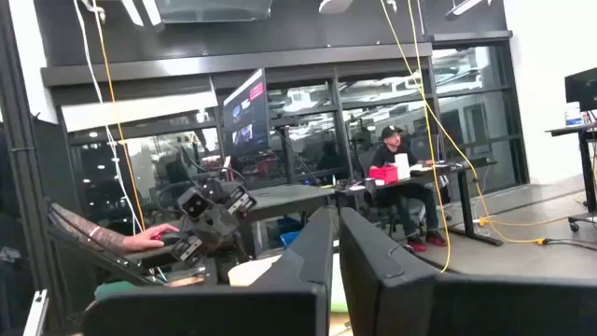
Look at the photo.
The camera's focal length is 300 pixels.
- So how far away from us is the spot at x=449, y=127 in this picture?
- 4195 mm from the camera.
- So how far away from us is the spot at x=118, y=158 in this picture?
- 3214 mm from the camera.
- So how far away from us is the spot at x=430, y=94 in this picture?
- 4045 mm from the camera.
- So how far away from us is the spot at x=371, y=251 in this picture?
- 72 mm from the camera.
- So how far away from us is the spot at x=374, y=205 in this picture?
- 3588 mm from the camera.
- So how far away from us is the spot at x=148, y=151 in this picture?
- 3307 mm from the camera.
